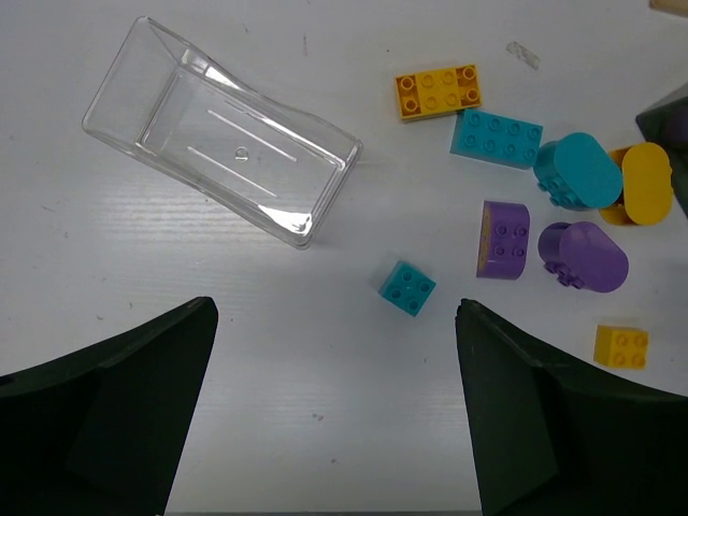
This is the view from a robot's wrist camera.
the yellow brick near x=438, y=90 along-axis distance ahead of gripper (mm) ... 217
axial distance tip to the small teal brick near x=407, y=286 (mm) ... 109
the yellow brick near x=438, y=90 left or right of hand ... right
